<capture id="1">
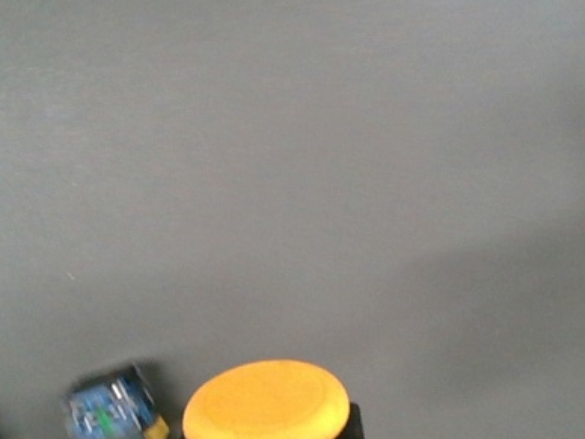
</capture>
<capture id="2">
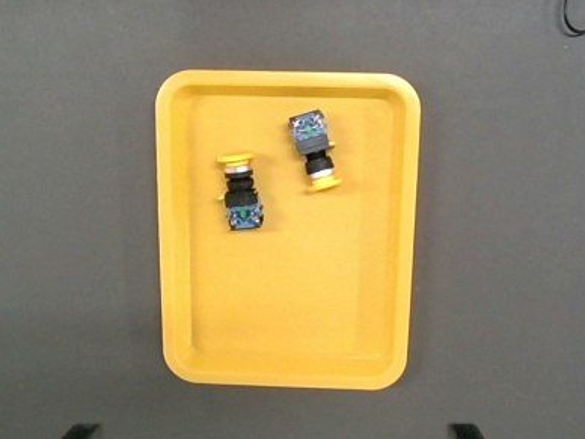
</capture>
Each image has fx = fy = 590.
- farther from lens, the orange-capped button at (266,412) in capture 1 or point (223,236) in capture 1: Point (223,236) in capture 1
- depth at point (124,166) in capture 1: 295 millimetres
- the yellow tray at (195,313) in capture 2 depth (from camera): 659 millimetres
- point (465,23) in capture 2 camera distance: 592 millimetres
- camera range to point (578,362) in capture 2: 639 millimetres
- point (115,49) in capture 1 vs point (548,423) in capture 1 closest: Point (115,49) in capture 1
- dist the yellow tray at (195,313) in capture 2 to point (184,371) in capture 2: 66 millimetres
